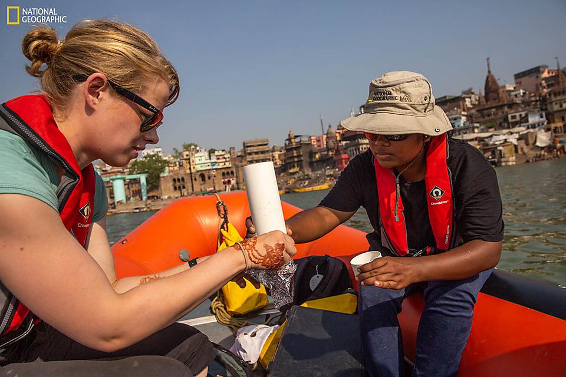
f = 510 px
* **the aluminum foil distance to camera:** 141 cm
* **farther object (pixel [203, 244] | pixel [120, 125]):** pixel [203, 244]
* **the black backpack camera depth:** 204 cm
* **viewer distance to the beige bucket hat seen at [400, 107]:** 150 cm
